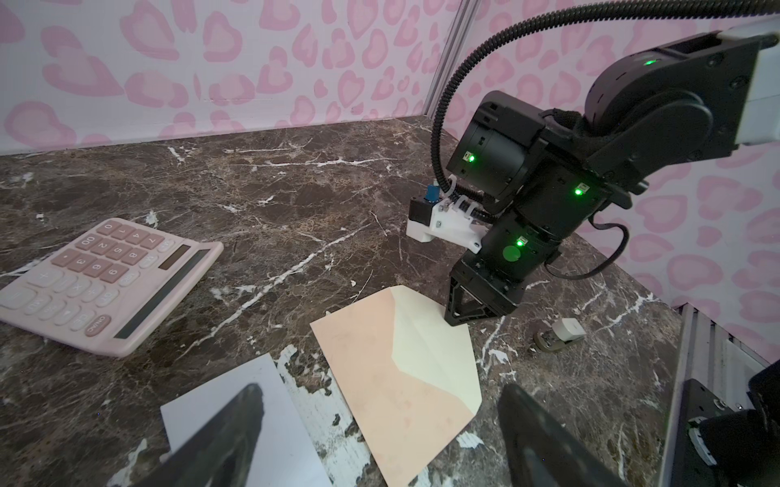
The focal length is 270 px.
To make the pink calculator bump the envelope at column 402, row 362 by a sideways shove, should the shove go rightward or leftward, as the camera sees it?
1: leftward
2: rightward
2
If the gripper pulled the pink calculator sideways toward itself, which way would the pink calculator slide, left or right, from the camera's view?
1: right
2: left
1
